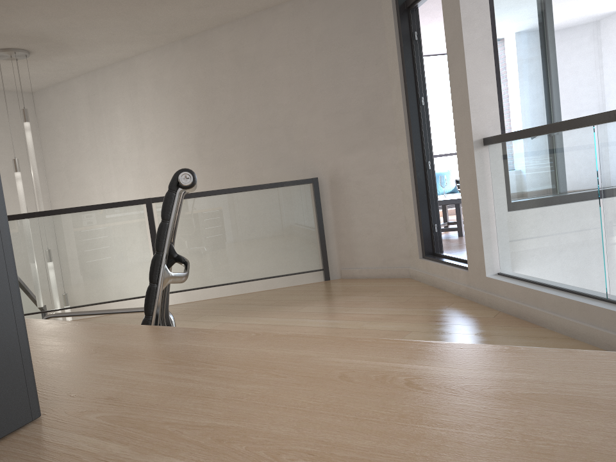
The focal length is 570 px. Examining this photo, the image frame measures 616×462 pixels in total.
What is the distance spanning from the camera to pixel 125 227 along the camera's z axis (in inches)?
202

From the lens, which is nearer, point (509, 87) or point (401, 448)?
point (401, 448)

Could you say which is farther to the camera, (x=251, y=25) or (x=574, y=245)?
(x=251, y=25)

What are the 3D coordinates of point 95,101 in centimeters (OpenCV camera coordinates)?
(-271, -165, 724)

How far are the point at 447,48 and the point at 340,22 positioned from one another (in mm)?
1606

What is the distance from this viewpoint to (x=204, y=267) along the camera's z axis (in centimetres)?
530

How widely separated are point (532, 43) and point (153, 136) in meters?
4.40

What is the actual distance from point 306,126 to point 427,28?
3.88 m

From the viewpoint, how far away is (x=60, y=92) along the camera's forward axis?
7612mm

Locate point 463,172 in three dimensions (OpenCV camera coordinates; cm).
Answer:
(105, -40, 387)

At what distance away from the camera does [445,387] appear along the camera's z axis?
483 mm

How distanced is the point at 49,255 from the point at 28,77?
318cm

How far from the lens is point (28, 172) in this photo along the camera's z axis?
785cm

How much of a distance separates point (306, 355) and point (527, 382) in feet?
0.78

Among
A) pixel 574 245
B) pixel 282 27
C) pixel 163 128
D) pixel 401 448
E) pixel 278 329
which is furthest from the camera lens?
pixel 163 128

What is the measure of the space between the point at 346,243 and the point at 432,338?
2340 millimetres

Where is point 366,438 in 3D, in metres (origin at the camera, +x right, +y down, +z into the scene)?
(0.04, 0.15, 0.41)

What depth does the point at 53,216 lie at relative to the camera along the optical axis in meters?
5.02

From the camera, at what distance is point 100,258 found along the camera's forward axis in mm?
5116

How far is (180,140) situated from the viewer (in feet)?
21.3

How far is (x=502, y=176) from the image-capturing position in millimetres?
3559

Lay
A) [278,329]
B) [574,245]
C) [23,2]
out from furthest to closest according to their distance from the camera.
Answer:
[23,2]
[278,329]
[574,245]

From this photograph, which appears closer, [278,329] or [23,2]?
[278,329]
